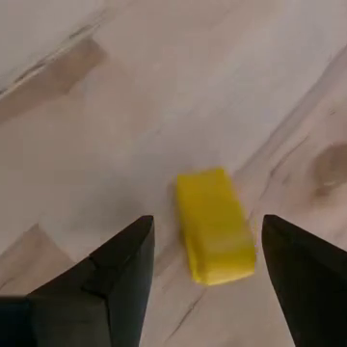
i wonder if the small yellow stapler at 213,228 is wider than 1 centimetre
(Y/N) Y
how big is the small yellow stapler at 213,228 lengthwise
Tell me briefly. I'd put the small yellow stapler at 213,228 at 4.1 centimetres.
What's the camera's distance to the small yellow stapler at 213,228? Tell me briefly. The camera is 10.5 centimetres from the small yellow stapler at 213,228.
